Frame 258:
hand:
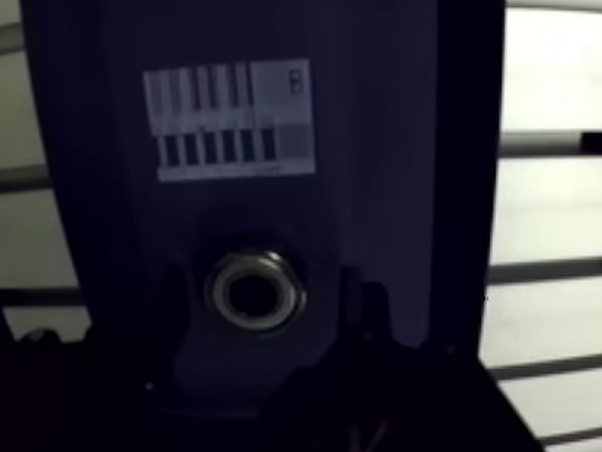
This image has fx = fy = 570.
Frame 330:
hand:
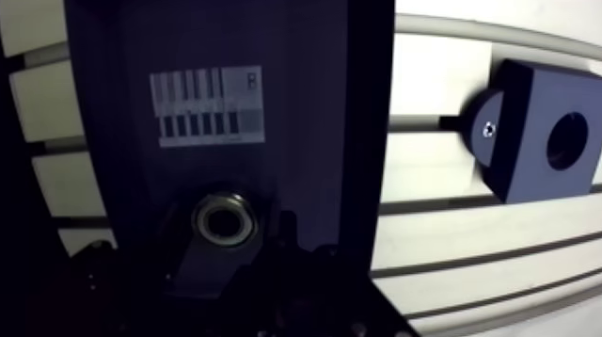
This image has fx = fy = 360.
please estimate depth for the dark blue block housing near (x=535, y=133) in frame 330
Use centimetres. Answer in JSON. {"estimate_cm": 15.4}
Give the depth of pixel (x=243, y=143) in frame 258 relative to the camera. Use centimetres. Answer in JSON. {"estimate_cm": 17.0}
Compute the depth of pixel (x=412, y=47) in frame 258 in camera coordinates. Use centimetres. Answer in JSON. {"estimate_cm": 15.4}
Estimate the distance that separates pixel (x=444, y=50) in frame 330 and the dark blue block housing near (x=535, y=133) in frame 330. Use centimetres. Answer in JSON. {"estimate_cm": 6.3}
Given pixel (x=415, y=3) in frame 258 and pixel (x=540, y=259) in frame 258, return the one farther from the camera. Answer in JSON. {"estimate": "pixel (x=540, y=259) in frame 258"}
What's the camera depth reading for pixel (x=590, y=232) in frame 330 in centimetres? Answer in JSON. {"estimate_cm": 22.9}
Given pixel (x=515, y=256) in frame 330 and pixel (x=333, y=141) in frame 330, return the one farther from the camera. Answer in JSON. {"estimate": "pixel (x=515, y=256) in frame 330"}
